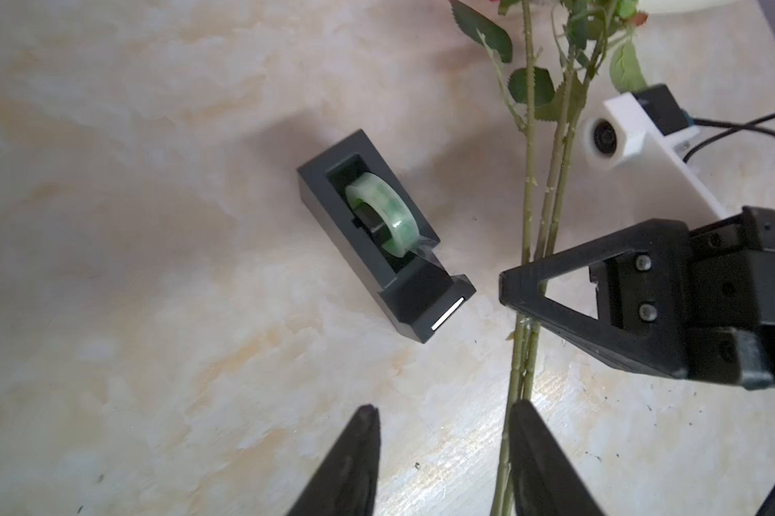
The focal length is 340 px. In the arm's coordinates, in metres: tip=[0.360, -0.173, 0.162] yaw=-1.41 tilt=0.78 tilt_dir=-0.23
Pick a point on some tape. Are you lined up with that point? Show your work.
Tape: pixel (382, 207)
Spot straight below the gripper: (361, 365)
Error right in the picture ~ -0.003 m
Error up in the picture ~ 0.082 m
Picture right, in the arm's axes = (cos(yaw), sin(yaw)) = (cos(-1.41), sin(-1.41)) = (0.160, -0.987)
Picture up, in the arm's axes = (-sin(yaw), cos(yaw)) = (0.987, 0.160)
Move = error right * picture right + error up * picture up = -0.003 * (0.160, -0.987) + 0.082 * (0.987, 0.160) = (0.080, 0.016) m
Target = tip + move = (0.360, -0.173) + (0.080, 0.016) = (0.440, -0.157) m
Length of the move = sqrt(0.080**2 + 0.016**2) = 0.082 m
Lined up (within 0.02 m)? 0.082 >= 0.02, so no
